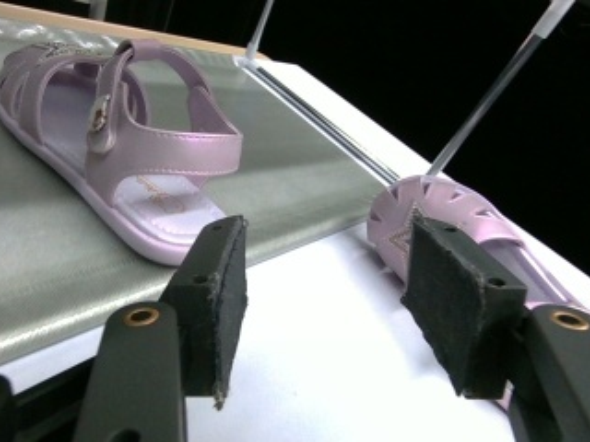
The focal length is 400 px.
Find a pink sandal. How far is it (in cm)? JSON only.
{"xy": [69, 96], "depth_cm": 23.2}
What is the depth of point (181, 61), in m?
0.199
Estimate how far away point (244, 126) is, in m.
0.340
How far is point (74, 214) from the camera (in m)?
0.186
